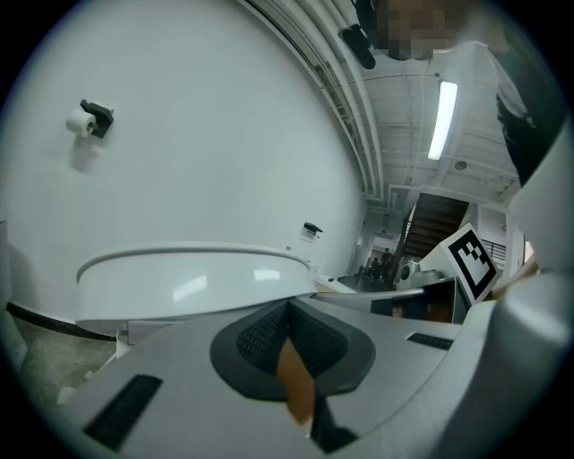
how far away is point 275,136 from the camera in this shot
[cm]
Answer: Roughly 89.3 cm.
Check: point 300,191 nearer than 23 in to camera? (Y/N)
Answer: N
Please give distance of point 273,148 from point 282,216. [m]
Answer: Looks like 0.538 m.
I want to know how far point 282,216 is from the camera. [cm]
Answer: It's roughly 112.6 cm from the lens.
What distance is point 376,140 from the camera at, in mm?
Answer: Estimated at 1449 mm.
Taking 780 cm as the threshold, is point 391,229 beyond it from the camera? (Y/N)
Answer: N
